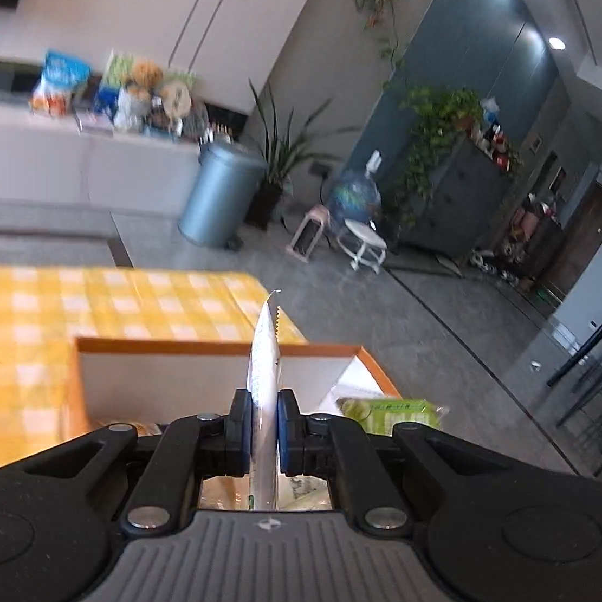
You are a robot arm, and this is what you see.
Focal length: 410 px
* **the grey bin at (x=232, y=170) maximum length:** 42.6 centimetres.
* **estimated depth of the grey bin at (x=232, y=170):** 143.3 centimetres.
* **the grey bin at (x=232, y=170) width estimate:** 22.6 centimetres.
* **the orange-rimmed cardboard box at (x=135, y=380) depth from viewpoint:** 30.1 centimetres.
